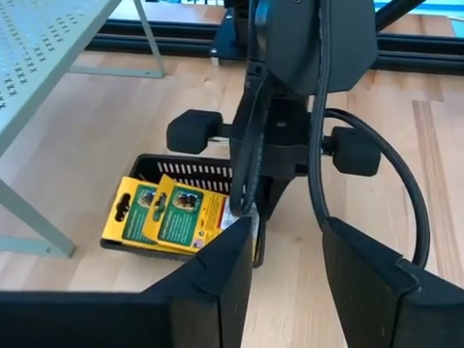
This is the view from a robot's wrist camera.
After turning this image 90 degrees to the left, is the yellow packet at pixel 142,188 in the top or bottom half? bottom
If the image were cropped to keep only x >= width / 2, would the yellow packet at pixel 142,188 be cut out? yes
